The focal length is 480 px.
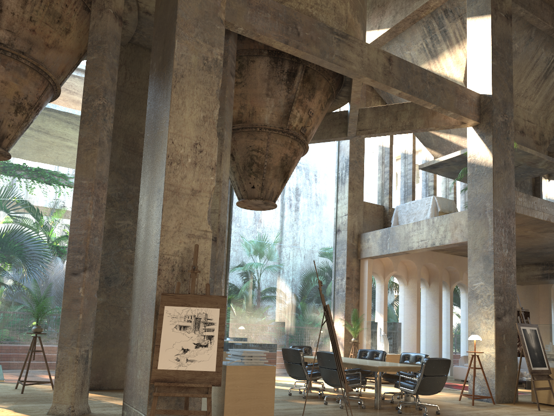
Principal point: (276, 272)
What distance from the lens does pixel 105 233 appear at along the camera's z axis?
8494 mm

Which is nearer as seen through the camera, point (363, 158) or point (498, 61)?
point (498, 61)

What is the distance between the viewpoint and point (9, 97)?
22.5 feet

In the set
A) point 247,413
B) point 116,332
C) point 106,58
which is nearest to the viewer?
point 247,413

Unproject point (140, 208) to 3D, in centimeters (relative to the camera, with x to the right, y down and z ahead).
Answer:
(-180, -84, 626)

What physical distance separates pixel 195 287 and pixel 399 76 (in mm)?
5999

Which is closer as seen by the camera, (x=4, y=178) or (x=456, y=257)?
(x=456, y=257)

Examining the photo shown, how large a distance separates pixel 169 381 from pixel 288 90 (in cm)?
601

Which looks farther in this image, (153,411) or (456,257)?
(456,257)

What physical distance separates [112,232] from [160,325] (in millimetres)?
4228

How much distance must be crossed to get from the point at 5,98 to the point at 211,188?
3620 millimetres

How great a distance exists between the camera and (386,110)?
10.7 meters

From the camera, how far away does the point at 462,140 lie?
43.5 feet

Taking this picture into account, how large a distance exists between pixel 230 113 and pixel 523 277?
13089mm

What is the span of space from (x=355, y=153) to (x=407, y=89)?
495 centimetres

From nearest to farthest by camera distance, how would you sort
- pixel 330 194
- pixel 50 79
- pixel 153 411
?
pixel 153 411, pixel 50 79, pixel 330 194

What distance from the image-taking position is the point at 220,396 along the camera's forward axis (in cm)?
612

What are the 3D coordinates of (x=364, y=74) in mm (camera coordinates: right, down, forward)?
(1538, -3480, 8371)

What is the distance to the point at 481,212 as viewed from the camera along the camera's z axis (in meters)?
9.74

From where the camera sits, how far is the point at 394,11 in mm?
12692

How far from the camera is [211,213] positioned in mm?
7336

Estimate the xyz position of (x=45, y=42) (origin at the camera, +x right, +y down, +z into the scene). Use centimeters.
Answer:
(-337, -334, 692)

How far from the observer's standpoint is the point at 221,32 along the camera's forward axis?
19.5 feet
